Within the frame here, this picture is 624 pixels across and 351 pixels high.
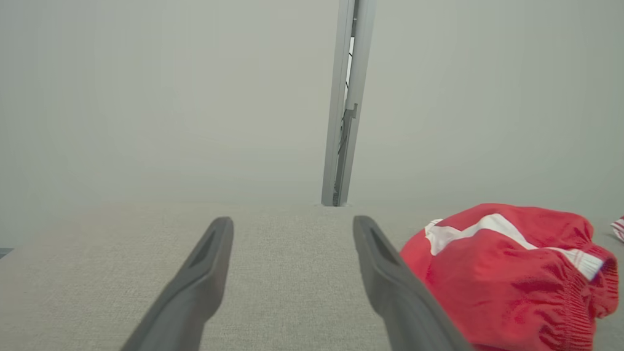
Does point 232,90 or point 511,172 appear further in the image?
point 511,172

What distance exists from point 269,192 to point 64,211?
21.84 inches

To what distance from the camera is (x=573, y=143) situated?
0.80 metres

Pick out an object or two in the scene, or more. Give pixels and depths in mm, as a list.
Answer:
- garment [506,276]: 219 mm

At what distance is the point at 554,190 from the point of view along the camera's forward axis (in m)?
0.84

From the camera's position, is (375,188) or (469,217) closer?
(469,217)

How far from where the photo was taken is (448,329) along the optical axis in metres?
0.06

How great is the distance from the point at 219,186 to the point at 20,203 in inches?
21.23

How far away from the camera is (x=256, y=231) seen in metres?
0.40

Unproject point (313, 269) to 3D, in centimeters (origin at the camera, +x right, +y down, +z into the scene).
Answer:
(0.2, 10.3, 32.4)

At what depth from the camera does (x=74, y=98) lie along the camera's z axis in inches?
26.29

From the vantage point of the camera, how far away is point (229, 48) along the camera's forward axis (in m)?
0.67

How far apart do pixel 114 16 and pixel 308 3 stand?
40.3cm

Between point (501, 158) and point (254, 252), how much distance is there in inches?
28.85

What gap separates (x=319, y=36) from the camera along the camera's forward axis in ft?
2.22

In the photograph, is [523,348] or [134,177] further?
[134,177]

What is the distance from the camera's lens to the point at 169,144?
722 millimetres

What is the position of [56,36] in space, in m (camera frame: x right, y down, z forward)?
(-0.542, -0.297, 0.623)
